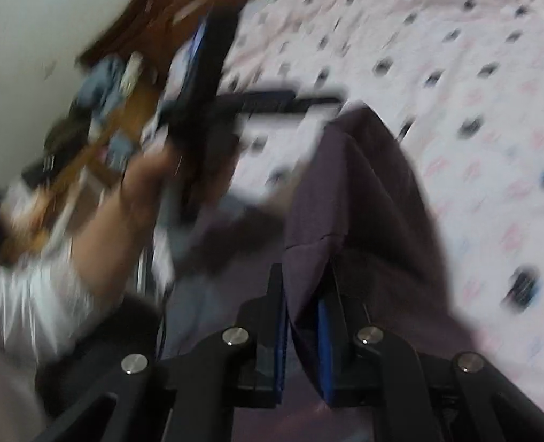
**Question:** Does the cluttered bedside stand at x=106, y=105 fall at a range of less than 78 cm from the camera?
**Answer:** No.

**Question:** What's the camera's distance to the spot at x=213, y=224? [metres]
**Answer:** 0.474 m.

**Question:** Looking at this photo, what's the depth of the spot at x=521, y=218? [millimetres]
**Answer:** 228 mm.

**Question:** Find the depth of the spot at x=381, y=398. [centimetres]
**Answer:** 6.0 cm.

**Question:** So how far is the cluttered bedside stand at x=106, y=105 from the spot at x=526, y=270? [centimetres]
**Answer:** 141.4 cm.

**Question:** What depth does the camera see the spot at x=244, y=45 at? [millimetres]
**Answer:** 905 mm.

